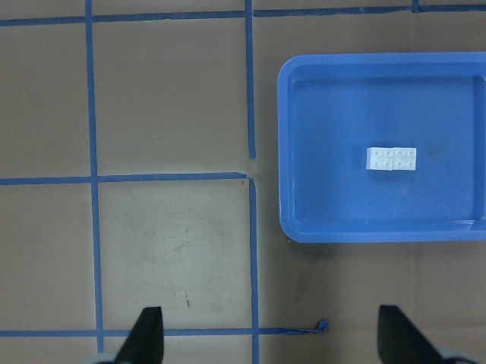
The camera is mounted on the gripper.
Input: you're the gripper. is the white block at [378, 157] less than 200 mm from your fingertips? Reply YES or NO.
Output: NO.
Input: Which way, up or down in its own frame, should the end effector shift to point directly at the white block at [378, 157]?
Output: Up.
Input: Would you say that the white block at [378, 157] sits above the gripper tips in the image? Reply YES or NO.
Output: YES.
